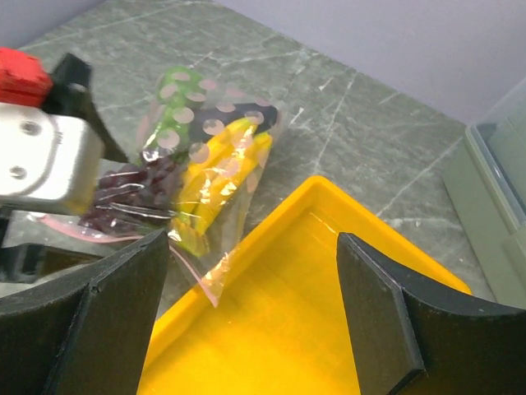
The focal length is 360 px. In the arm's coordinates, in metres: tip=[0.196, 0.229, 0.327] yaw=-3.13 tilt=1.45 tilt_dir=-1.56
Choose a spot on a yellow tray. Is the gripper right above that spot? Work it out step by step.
Yellow tray: at (264, 345)
Where the gripper would land: (247, 359)
Gap right in the picture ≈ 0.018 m
Gap up in the picture ≈ 0.017 m
Picture right, in the arm's axes = (cos(yaw), sin(yaw)) = (cos(-3.13), sin(-3.13)) = (-1.000, -0.012)
Picture up, in the arm's axes = (-sin(yaw), cos(yaw)) = (0.012, -1.000)
Move = gap right · picture right + gap up · picture up = 0.018 · (-1.000, -0.012) + 0.017 · (0.012, -1.000) = (-0.018, -0.017) m
Target = tip + move = (0.196, 0.229) + (-0.018, -0.017) = (0.178, 0.212) m
Distance to move = √((-0.018)² + (-0.017)²) = 0.025 m
Lined up (within 0.02 m)? 0.025 ≥ 0.02, so no
